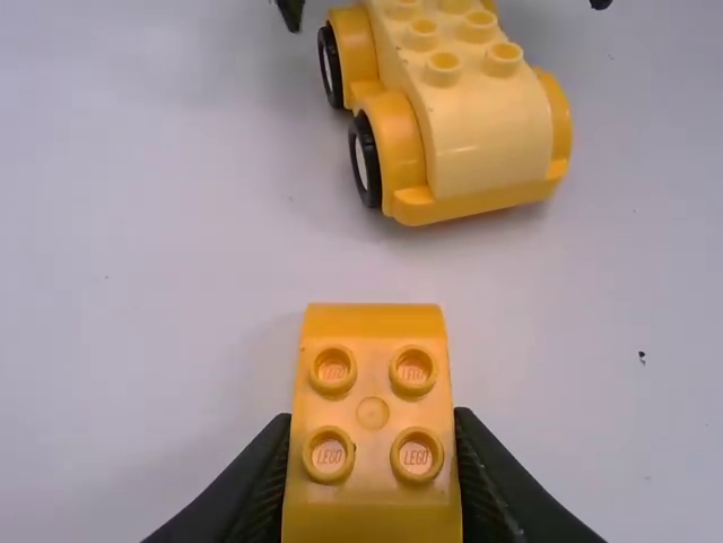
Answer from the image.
Which of these is closer to the viewer: the surface at 593,369 or the surface at 288,468? Answer in JSON.
=> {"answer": "surface at 288,468"}
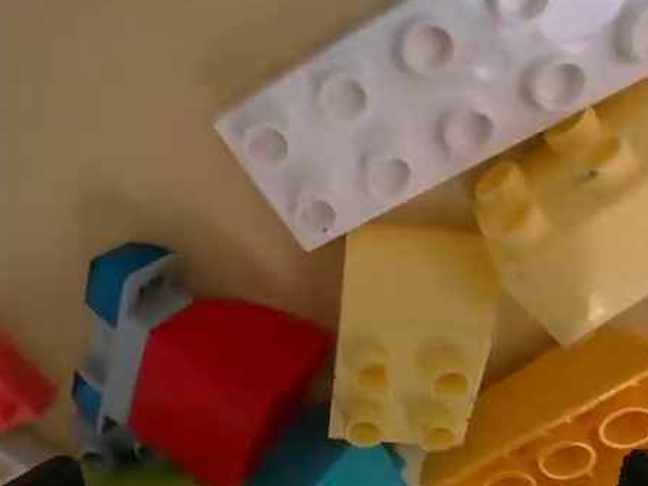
Which of these is closer to the viewer: the surface at 2,383 or the surface at 28,84? Answer in JSON.
=> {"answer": "surface at 28,84"}
